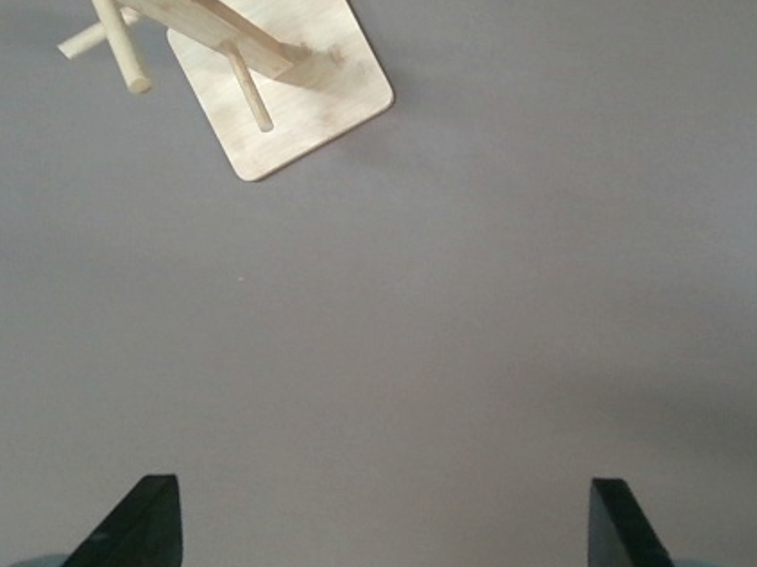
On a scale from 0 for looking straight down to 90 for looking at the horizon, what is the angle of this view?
About 12°.
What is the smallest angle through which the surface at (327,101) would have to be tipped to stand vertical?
About 90°.
